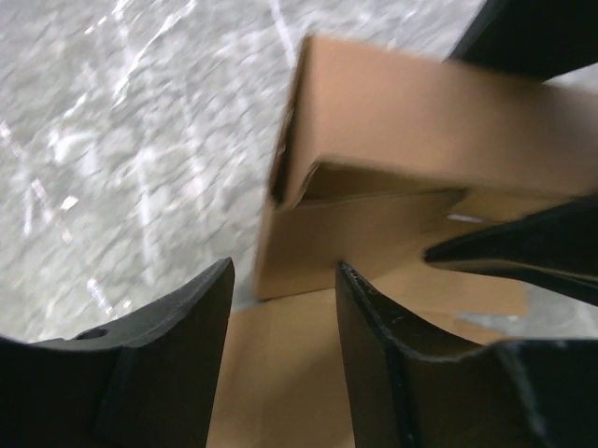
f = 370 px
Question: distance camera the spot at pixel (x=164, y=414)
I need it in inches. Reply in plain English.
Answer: It's 3 in away.

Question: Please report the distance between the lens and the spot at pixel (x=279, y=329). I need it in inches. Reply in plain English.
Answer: Estimated at 7 in.

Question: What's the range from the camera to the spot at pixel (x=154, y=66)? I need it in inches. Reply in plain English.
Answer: 9 in from the camera.

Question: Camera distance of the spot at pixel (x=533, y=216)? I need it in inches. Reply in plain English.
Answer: Its depth is about 3 in.

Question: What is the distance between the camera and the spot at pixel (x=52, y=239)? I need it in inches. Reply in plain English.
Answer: The camera is 7 in from the spot at pixel (x=52, y=239).

